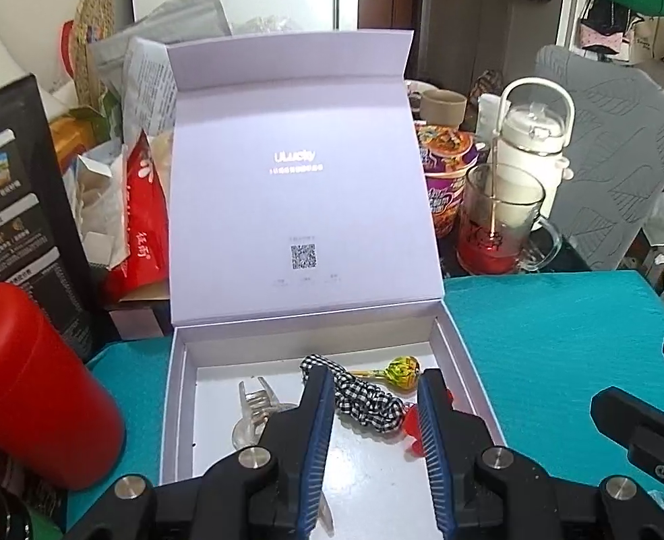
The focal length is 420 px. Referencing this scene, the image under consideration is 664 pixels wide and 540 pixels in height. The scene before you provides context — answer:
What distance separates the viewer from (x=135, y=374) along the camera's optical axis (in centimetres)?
34.1

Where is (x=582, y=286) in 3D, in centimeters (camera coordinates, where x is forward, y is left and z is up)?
(39.7, -27.5, -1.9)

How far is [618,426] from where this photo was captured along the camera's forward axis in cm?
10.6

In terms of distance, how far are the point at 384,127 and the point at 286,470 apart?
334 millimetres

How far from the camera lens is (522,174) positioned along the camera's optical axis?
0.41 metres

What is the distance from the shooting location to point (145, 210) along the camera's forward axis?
34.0 cm

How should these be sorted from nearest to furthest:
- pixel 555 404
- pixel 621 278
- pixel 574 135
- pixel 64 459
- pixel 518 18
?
pixel 64 459, pixel 555 404, pixel 621 278, pixel 574 135, pixel 518 18

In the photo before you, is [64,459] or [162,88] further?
[162,88]

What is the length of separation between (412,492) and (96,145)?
1.765 ft

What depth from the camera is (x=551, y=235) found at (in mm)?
383

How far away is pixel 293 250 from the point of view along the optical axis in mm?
328

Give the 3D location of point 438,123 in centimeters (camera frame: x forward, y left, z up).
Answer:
(70.5, -19.0, 26.8)

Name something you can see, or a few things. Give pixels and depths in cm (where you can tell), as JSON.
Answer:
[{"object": "teal mat", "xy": [563, 327], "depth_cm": 36.3}, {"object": "red propeller toy", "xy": [413, 425]}, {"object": "white box", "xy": [464, 354], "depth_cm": 29.3}, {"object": "lollipop", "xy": [397, 373], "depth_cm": 31.8}, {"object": "black-and-white checkered scrunchie", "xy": [366, 394], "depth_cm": 29.3}, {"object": "red canister", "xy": [23, 389], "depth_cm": 19.8}]

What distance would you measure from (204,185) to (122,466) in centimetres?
24.4

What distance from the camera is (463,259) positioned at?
44.8 centimetres

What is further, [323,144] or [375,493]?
[323,144]

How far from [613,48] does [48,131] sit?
1930 mm

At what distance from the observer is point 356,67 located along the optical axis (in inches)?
14.21
